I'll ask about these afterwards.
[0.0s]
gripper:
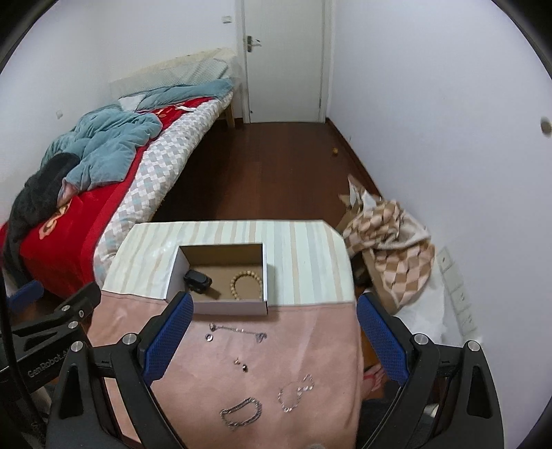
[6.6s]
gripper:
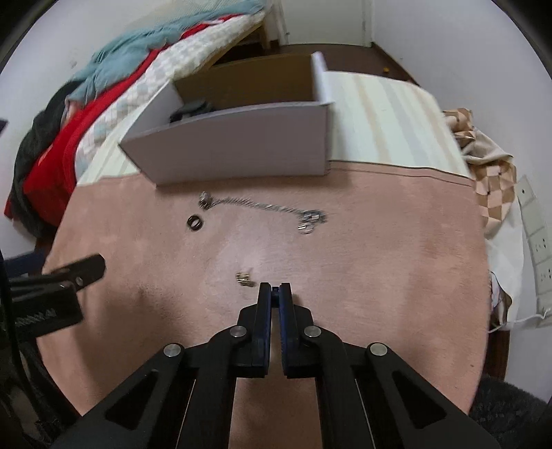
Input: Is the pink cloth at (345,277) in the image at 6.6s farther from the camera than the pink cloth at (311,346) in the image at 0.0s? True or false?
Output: False.
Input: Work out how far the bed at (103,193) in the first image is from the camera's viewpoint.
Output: 55.8 centimeters.
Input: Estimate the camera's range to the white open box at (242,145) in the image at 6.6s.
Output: 14.7 centimeters.
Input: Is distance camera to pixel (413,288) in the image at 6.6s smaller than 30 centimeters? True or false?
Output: True.
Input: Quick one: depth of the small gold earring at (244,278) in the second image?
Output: 14.3 centimeters.
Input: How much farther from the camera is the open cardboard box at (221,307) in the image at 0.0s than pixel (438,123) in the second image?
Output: 16.0 centimeters.
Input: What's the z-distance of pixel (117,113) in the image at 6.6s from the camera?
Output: 32.4 centimeters.
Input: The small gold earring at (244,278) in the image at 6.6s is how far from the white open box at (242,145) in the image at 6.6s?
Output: 9.6 centimeters.
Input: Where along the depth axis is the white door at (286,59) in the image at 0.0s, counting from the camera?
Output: 159.7 centimeters.
